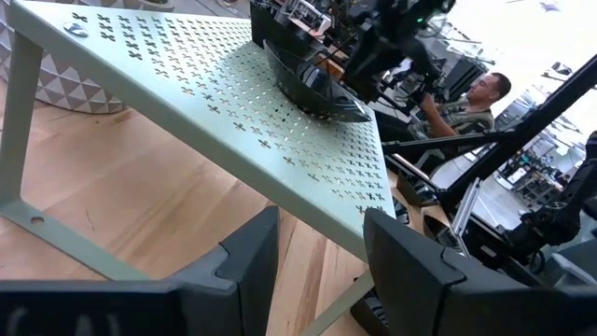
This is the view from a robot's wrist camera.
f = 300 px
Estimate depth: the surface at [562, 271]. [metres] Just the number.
1.458

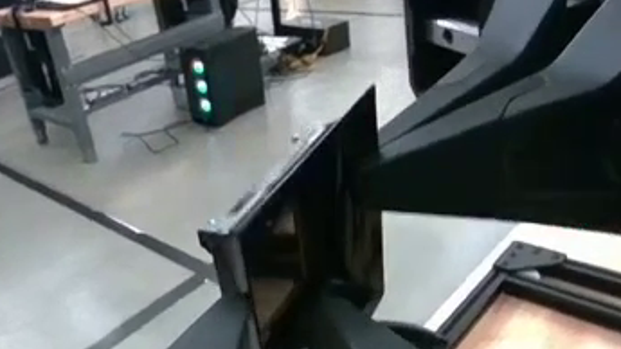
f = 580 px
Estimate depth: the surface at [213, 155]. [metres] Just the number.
3.197

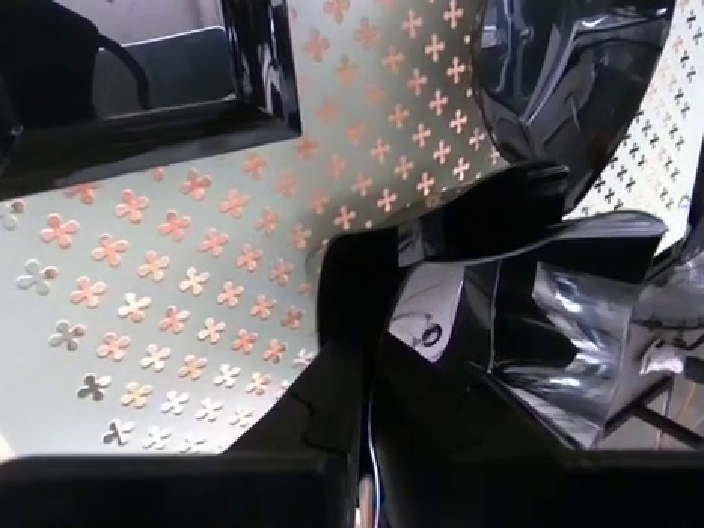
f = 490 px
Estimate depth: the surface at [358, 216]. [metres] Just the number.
0.150

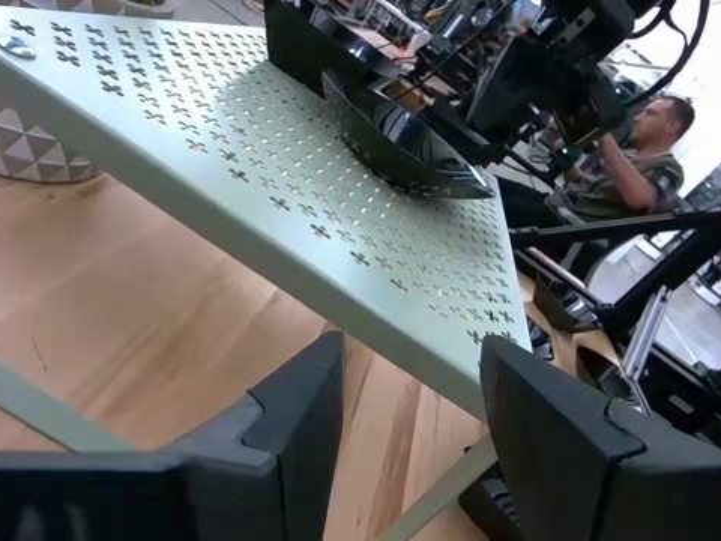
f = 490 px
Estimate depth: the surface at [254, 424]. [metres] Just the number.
0.064

